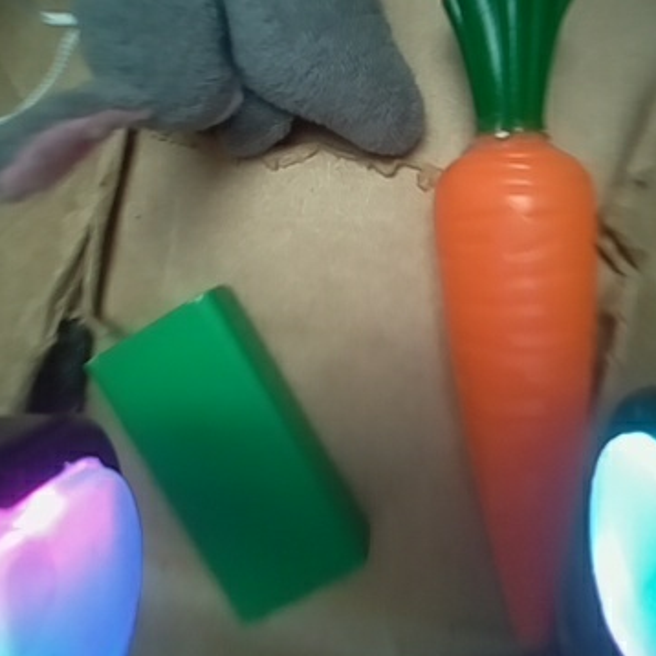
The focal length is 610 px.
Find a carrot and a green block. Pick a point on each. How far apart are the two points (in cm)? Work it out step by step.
Carrot: pixel (515, 321), depth ≈ 10.3 cm
Green block: pixel (229, 453), depth ≈ 11.5 cm
Difference in the image plane ≈ 5.8 cm
Depth difference = 11.5 - 10.3 = 1.2 cm
Total distance = sqrt(difference in the image plane^2 + depth difference^2) = sqrt(5.8^2 + 1.2^2) = 5.9 cm
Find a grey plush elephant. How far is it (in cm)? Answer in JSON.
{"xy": [218, 28], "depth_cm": 9.8}
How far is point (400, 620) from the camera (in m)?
0.12
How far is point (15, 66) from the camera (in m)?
0.14
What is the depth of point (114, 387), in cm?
11.6
